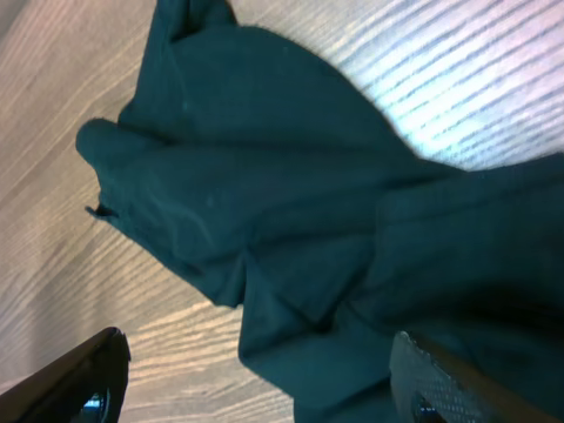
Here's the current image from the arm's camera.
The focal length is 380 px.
The estimated depth of pixel (314, 122) from the camera is 248 mm.
Between pixel (460, 250) and pixel (290, 205), the lens is nearest to pixel (460, 250).
The distance separating pixel (451, 175) and pixel (314, 122) is roughly 88 mm.
